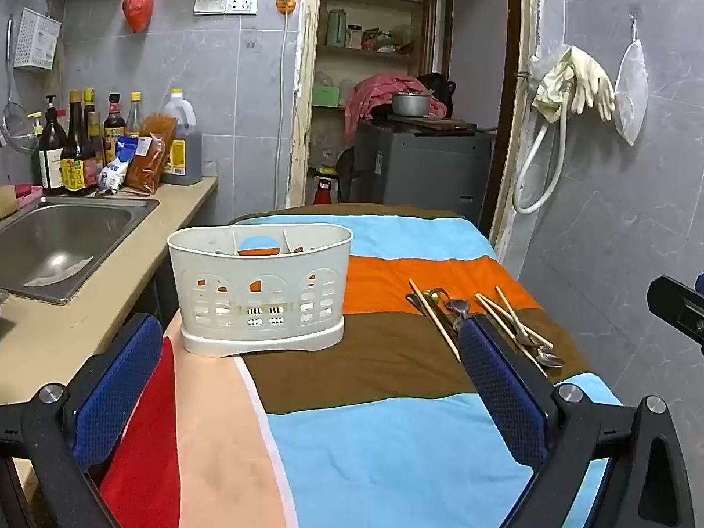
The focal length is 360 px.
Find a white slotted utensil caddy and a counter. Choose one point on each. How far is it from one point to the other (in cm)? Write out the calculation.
White slotted utensil caddy: at (260, 294), depth ~ 33.8 cm
Counter: at (44, 334), depth ~ 32.3 cm
Gap across the image ~ 27.9 cm
Depth gap = 33.8 - 32.3 = 1.5 cm
Distance = sqrt(gap across the image**2 + depth gap**2) = sqrt(27.9**2 + 1.5**2) = 27.9 cm
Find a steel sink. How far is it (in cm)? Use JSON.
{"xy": [56, 241], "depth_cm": 72.1}
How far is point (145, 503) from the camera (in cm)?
17.6
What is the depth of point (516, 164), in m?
1.03
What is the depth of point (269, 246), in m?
0.41
